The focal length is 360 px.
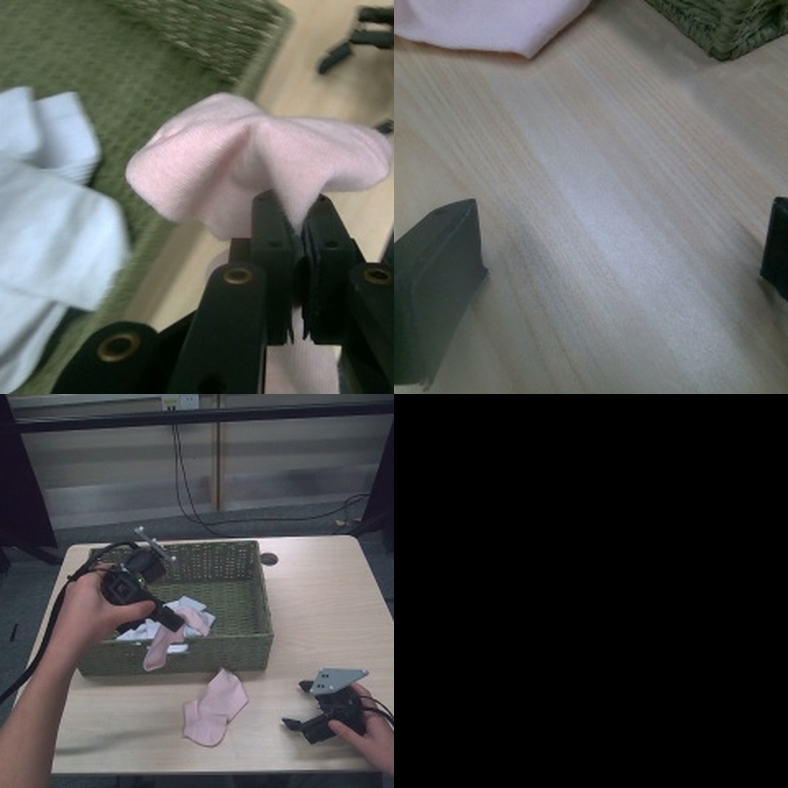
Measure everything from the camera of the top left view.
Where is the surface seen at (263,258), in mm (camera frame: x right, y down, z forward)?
(15, 14, 78)

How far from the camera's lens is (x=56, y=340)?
0.28 m

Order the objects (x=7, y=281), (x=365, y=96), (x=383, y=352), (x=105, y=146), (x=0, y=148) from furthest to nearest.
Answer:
(x=365, y=96) → (x=105, y=146) → (x=0, y=148) → (x=7, y=281) → (x=383, y=352)

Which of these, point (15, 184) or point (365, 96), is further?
point (365, 96)

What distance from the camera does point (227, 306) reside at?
0.06 meters

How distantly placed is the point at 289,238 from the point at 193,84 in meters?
0.28

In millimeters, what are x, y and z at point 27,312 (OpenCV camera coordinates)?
(-108, 75, 251)

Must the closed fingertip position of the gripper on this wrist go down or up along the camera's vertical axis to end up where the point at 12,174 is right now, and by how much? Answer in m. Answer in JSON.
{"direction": "up", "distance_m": 0.022}

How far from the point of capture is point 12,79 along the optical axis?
31.9 cm

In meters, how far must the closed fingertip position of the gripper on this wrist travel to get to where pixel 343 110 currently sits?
0.29

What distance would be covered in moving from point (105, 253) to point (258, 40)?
199mm

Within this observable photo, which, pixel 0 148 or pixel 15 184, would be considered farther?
pixel 0 148

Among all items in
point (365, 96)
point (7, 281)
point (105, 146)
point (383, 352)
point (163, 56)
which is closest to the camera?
point (383, 352)

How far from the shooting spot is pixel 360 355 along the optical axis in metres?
0.07

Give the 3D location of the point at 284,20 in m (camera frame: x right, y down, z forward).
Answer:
(0.059, -0.118, 0.231)

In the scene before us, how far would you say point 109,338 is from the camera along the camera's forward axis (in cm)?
6.1

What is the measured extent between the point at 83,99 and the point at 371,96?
29.1 cm

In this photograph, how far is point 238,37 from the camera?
0.908 feet

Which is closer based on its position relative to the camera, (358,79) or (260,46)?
(260,46)

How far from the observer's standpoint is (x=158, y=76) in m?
0.33

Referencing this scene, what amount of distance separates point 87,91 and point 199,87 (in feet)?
0.32

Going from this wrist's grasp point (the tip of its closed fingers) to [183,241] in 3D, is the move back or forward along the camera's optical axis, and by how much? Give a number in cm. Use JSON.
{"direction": "forward", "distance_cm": 20.1}

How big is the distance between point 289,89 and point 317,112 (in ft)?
0.12

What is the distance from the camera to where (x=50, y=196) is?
0.27m

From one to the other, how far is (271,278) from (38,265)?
0.716ft

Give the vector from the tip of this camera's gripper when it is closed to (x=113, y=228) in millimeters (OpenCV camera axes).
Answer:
(-90, 17, 178)

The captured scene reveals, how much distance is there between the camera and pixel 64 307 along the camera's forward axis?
270 millimetres
